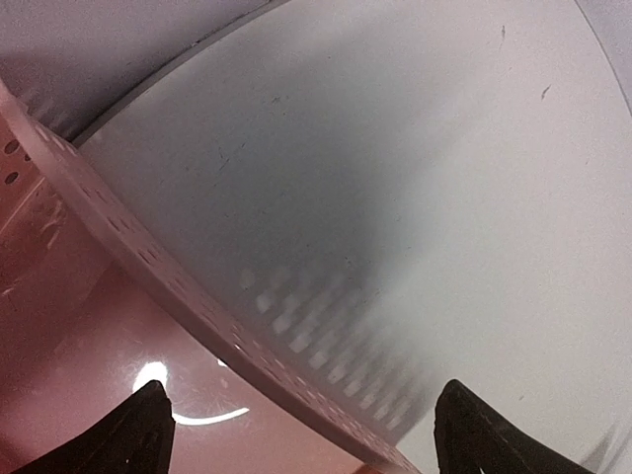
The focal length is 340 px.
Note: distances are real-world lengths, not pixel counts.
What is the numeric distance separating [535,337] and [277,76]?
269 millimetres

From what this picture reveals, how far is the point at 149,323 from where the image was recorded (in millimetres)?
153

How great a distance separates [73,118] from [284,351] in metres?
0.162

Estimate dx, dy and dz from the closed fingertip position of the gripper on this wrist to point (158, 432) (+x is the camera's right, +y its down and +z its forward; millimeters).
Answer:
(-44, 7, -11)

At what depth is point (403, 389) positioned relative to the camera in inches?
7.50

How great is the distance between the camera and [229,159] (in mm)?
161

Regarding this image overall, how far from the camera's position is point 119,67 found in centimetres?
13.0

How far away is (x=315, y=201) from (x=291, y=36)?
0.095 meters

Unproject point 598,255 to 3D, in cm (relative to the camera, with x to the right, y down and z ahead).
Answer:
(29.0, 2.3, 24.8)

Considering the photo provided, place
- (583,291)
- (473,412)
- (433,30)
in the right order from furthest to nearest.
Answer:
1. (583,291)
2. (433,30)
3. (473,412)

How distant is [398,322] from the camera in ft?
0.615

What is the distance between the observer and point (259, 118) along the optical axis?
0.164 meters

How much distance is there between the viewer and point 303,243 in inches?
6.76

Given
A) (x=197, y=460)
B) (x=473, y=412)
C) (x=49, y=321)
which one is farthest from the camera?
(x=197, y=460)

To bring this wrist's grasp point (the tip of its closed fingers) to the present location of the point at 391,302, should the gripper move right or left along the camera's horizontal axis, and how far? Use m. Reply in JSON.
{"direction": "right", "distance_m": 0.049}

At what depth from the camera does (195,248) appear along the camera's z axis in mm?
158

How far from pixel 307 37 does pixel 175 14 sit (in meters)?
0.076

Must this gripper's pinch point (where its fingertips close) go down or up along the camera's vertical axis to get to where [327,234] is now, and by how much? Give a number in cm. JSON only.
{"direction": "up", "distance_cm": 5.1}

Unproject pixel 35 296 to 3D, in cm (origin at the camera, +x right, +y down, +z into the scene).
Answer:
(-14.4, 3.4, 13.5)

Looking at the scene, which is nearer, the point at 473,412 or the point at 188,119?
the point at 473,412

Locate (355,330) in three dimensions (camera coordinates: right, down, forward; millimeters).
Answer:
(26, 55, 181)

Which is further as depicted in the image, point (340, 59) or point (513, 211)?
point (513, 211)

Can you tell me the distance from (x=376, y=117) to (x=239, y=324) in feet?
0.440

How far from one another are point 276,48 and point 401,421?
239 mm

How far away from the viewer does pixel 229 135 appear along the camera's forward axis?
0.161 m

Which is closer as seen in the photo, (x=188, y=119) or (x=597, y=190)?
(x=188, y=119)

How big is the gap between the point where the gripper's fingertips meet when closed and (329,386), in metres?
0.093
